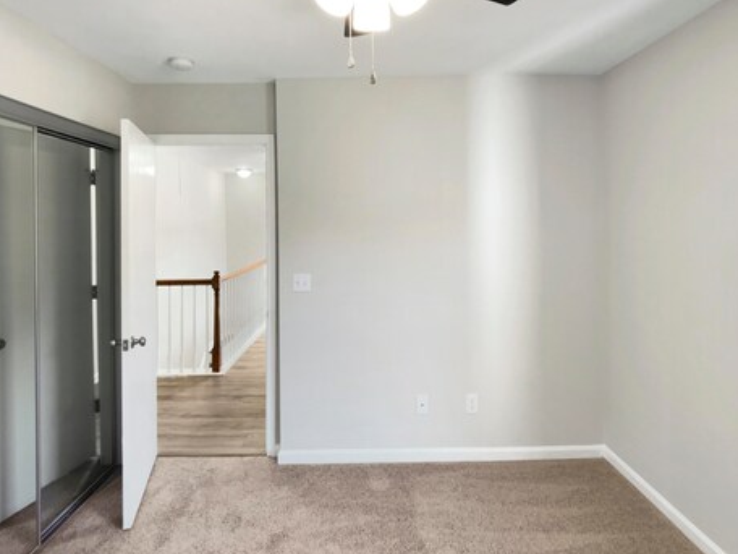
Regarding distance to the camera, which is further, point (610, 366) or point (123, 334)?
point (610, 366)

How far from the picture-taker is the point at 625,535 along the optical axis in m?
2.25

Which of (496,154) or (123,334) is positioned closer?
(123,334)

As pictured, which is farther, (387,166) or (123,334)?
(387,166)

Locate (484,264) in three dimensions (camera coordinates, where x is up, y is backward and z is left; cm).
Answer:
(7, -302, -72)

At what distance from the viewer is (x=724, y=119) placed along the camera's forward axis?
2055 mm

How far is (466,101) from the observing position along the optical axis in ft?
9.80

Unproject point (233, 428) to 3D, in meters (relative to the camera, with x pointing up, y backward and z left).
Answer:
(-1.15, -3.60, 1.03)

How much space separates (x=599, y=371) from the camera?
3059 millimetres

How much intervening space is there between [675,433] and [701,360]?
426 mm

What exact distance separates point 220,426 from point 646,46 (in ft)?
11.9

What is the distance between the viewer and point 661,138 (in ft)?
8.08

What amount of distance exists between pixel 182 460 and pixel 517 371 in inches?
87.3

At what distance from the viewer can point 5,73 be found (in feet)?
6.64

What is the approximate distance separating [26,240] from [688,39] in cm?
313

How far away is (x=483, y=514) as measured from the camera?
7.97 ft

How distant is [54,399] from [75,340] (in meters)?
0.34

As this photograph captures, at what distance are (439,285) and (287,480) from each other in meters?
1.48

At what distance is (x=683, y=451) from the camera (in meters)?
2.31

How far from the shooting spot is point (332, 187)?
9.75 feet

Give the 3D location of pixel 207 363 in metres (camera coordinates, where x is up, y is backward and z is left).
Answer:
(-0.98, -5.35, 1.81)
